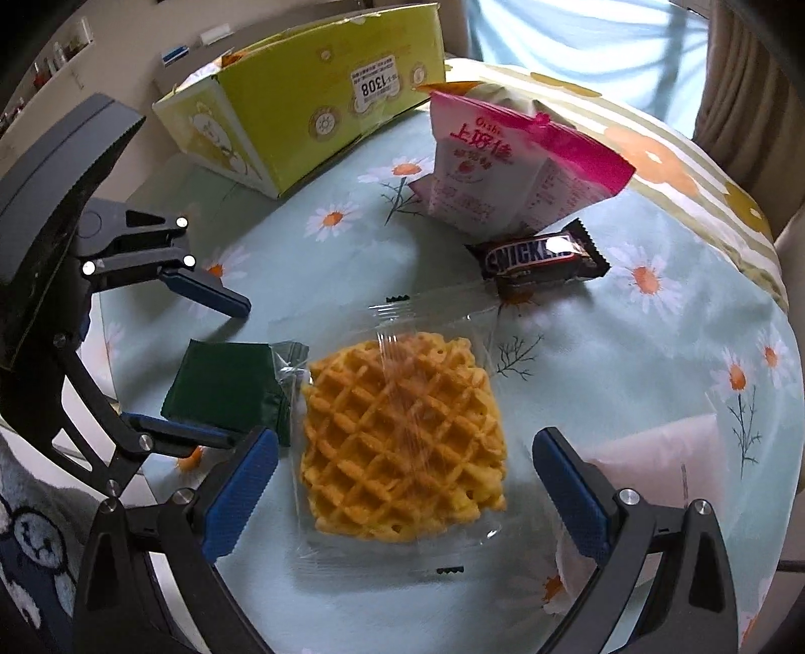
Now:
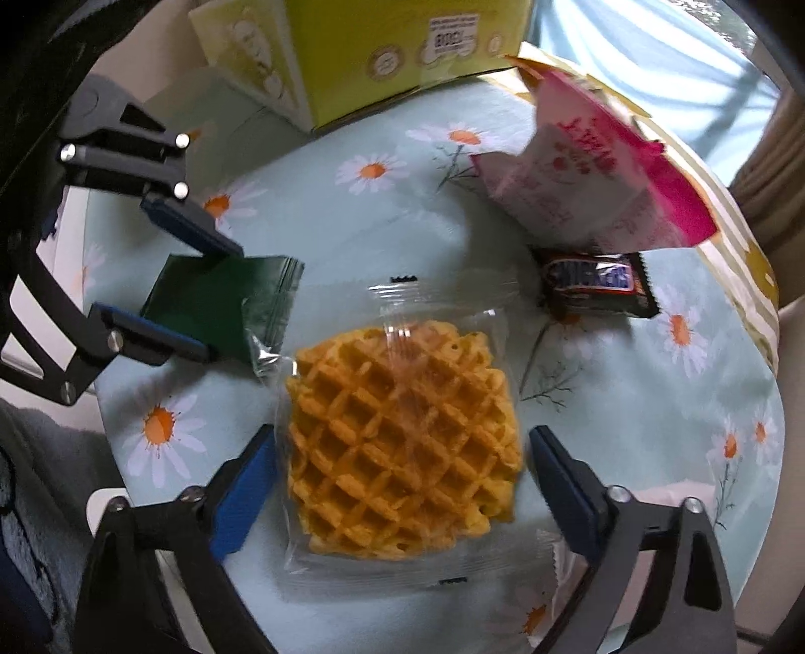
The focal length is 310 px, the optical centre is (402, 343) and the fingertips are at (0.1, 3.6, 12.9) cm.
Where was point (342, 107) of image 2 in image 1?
[298, 171]
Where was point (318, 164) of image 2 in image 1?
[288, 223]
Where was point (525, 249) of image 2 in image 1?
[465, 249]
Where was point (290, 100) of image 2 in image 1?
[255, 174]
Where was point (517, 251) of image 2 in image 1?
[462, 253]
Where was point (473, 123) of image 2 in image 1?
[414, 154]
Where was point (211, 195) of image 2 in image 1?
[208, 265]
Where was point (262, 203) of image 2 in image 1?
[250, 265]
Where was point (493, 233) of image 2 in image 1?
[438, 243]
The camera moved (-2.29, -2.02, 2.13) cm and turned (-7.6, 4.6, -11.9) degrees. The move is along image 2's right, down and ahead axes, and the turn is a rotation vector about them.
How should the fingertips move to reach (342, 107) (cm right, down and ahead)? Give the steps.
Same point in image 1: (298, 171)
Lens distortion: large, but it has little effect on this depth
Corrected for the turn = (298, 171) rotated by (7.6, -4.6, 11.9) degrees = (306, 83)
Shift in x = 306 - 342 = -36 px
Pixels from centre = 306 - 402 = -96 px
Depth = (focal length × move right - pixels from centre × move ahead) / shift = (310 × (-2.29) - (-96) × 2.13) / (-36) = (-709.9 - (-204.48)) / (-36) = -505.42 / (-36) = 14.0 cm
Right of the camera ≈ -3.5 cm
Down from the camera ≈ -13.9 cm
From the fingertips = (right, down, depth) - fingertips = (-3.5, -13.9, 14.0) - (0.1, 3.6, 12.9) = (-3.6, -17.5, 1.1) cm
Between the fingers? no
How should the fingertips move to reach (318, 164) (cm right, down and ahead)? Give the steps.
Same point in image 1: (288, 223)
Lens distortion: large, but it has little effect on this depth
Corrected for the turn = (288, 223) rotated by (7.6, -4.6, 11.9) degrees = (285, 142)
Shift in x = 285 - 318 = -33 px
Pixels from centre = 285 - 402 = -117 px
Depth = (focal length × move right - pixels from centre × move ahead) / shift = (310 × (-2.29) - (-117) × 2.13) / (-33) = (-709.9 - (-249.21)) / (-33) = -460.69 / (-33) = 14.0 cm
Right of the camera ≈ -4.5 cm
Down from the camera ≈ -9.5 cm
From the fingertips = (right, down, depth) - fingertips = (-4.5, -9.5, 14.0) - (0.1, 3.6, 12.9) = (-4.6, -13.1, 1.1) cm
Between the fingers? no
